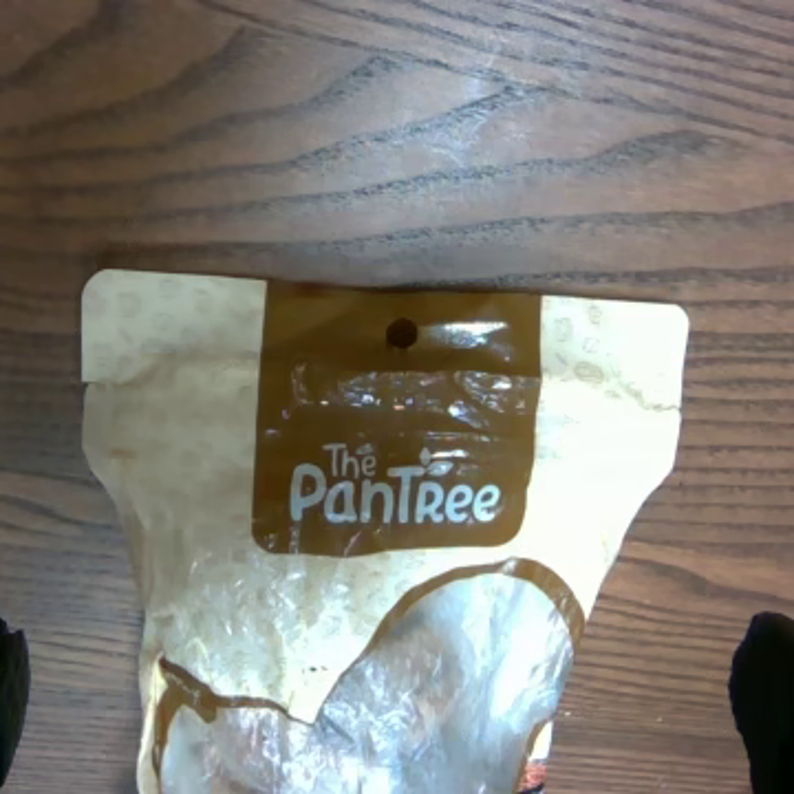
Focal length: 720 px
how far forward must the claw go to be level with the packet @ (380,455)
(in metres) Just the number.
0.079
